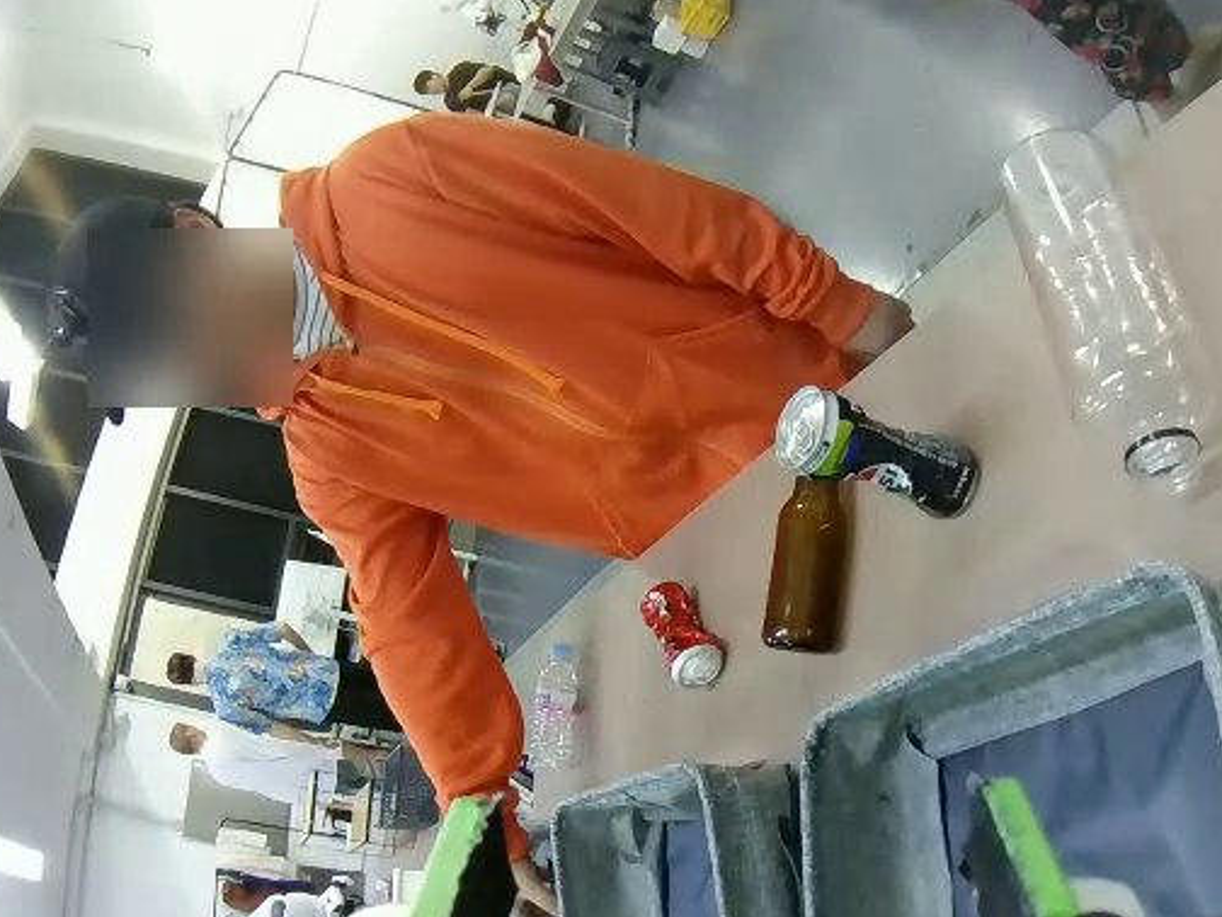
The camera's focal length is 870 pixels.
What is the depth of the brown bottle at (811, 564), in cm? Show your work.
Physical span: about 5.7 cm
Endpoints: (773, 560), (845, 569)
Span in the image = sqrt((845 - 773)^2 + (569 - 560)^2) = 73 px
Distance = focal length * physical span / span in the image = 870 * 5.7 / 73 = 67.9 cm
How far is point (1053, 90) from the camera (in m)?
1.821
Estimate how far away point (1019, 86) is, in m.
1.942
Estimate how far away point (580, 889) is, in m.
0.793
